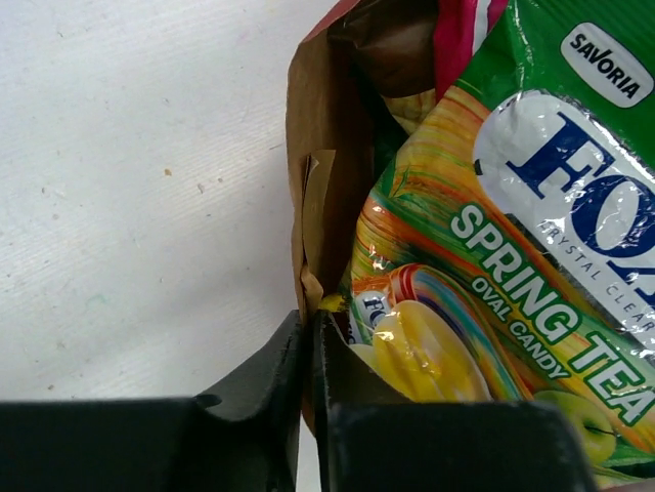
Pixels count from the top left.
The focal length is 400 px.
How far is the spot at pixel (14, 364) from the spot at pixel (610, 97)? I need it in cm. Tell me briefly. Answer: Somewhere around 34.8 cm.
dist the spot at pixel (127, 82) to the spot at pixel (389, 178)? I need it in cm. Tell me briefly. Answer: Roughly 23.0 cm in a straight line.
hey which is further back, the spot at pixel (271, 231) or the spot at pixel (610, 97)
Answer in a sentence. Answer: It's the spot at pixel (271, 231).
Find the distance between the spot at pixel (53, 237) and the camera. I need it in cm. Answer in a sentence. Answer: The depth is 26.6 cm.
depth of the spot at pixel (389, 178)
I need it in cm. Tell me briefly. Answer: Somewhere near 14.0 cm.
Tell me how far into the scene the spot at pixel (14, 364) sits, measured from the camera. I need it in cm. Answer in a sentence. Answer: It's roughly 26.4 cm from the lens.
From the camera, how far is the spot at pixel (232, 46)? I need it in cm. Answer in a sentence. Answer: It's about 29.2 cm away.
Could you check if the spot at pixel (127, 82) is closer to the camera than 20 cm? Answer: No
